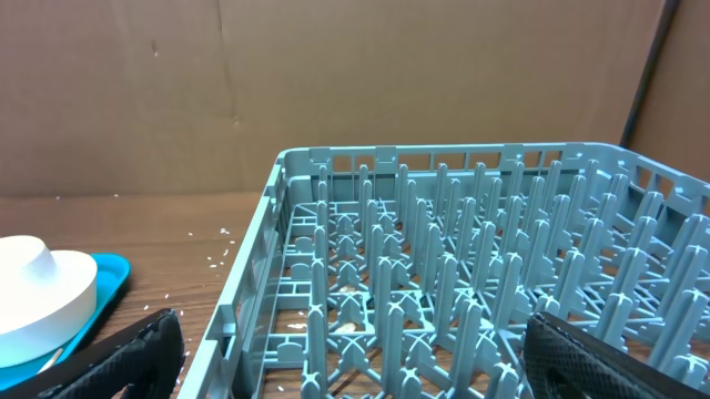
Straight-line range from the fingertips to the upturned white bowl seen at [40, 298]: 32.7 cm.
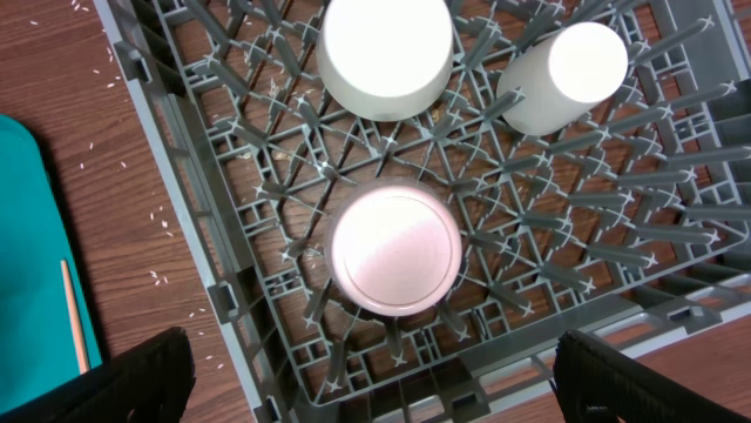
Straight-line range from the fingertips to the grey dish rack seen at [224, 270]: 23.5 cm.
